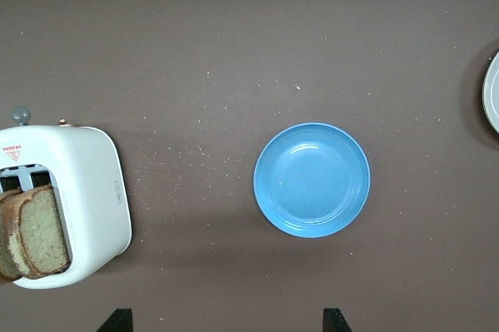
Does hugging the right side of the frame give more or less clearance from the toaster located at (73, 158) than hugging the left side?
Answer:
more
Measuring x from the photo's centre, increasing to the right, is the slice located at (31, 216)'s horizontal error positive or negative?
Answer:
negative
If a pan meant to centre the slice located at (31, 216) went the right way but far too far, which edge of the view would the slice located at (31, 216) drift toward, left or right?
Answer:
right
